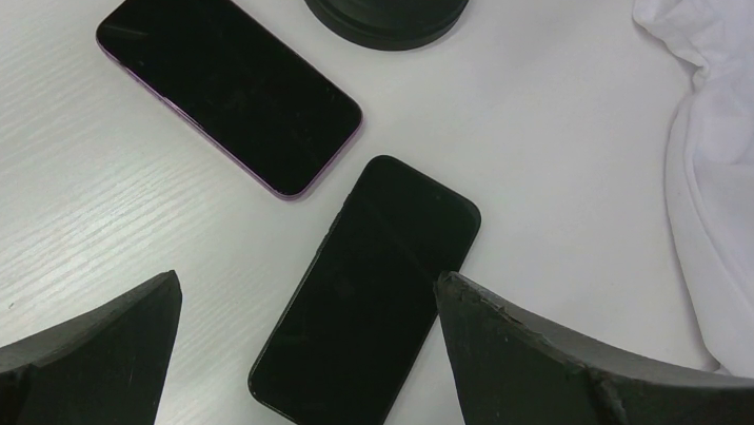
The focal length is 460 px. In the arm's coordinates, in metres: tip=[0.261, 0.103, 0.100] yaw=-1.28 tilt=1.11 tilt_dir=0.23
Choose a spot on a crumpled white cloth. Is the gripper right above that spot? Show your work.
Crumpled white cloth: at (711, 167)
Spot straight below the gripper: (288, 299)
Gap right in the picture ≈ 0.244 m
Gap up in the picture ≈ 0.077 m
Picture right, in the arm's axes = (cos(yaw), sin(yaw)) = (cos(-1.28), sin(-1.28)) = (0.287, -0.958)
Picture up, in the arm's axes = (-sin(yaw), cos(yaw)) = (0.958, 0.287)
Move = gap right * picture right + gap up * picture up = 0.244 * (0.287, -0.958) + 0.077 * (0.958, 0.287) = (0.144, -0.212) m
Target = tip + move = (0.261, 0.103) + (0.144, -0.212) = (0.405, -0.109) m
Distance to move = sqrt(0.144^2 + (-0.212)^2) = 0.256 m
Lined up (within 0.02 m)? 0.256 >= 0.02, so no
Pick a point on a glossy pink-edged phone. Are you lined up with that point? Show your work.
Glossy pink-edged phone: at (226, 81)
Spot straight below the gripper: (288, 299)
Gap right in the picture ≈ -0.036 m
Gap up in the picture ≈ 0.118 m
Picture right, in the arm's axes = (cos(yaw), sin(yaw)) = (cos(-1.28), sin(-1.28)) = (0.287, -0.958)
Picture up, in the arm's axes = (-sin(yaw), cos(yaw)) = (0.958, 0.287)
Move = gap right * picture right + gap up * picture up = -0.036 * (0.287, -0.958) + 0.118 * (0.958, 0.287) = (0.103, 0.068) m
Target = tip + move = (0.261, 0.103) + (0.103, 0.068) = (0.364, 0.171) m
Distance to move = sqrt(0.103^2 + 0.068^2) = 0.123 m
Lined up (within 0.02 m)? 0.123 >= 0.02, so no
